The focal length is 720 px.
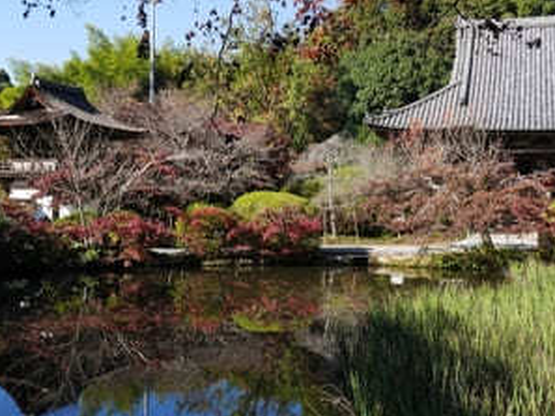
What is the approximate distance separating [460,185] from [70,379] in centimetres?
789

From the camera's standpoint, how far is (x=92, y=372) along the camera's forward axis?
17.2 ft

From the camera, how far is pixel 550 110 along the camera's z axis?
17.2m

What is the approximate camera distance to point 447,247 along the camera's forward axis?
41.1 ft

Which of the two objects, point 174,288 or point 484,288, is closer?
point 484,288

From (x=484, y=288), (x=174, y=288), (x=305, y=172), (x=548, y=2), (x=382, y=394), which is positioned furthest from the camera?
(x=548, y=2)

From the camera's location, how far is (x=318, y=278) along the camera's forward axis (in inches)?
433

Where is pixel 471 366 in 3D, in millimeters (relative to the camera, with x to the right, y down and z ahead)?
(1140, 936, 4378)

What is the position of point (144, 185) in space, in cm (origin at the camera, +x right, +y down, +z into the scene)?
(-270, -46, 1449)

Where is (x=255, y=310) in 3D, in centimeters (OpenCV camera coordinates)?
(-26, 114, 809)

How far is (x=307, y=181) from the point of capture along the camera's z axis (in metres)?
18.1

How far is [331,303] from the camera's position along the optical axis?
8559 mm

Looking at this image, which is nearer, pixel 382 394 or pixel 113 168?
pixel 382 394

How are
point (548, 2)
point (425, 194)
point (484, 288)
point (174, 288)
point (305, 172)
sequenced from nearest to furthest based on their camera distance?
point (484, 288)
point (174, 288)
point (425, 194)
point (305, 172)
point (548, 2)

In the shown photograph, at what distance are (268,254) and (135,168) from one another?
358 centimetres

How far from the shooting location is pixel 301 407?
455cm

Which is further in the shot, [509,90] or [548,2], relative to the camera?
[548,2]

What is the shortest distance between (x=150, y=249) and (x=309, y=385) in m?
8.04

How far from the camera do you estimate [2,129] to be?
17473 millimetres

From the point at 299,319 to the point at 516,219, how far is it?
5.52 meters

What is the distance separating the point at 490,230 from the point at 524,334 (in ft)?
22.0

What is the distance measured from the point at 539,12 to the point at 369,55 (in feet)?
20.9

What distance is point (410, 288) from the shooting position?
9.65 m
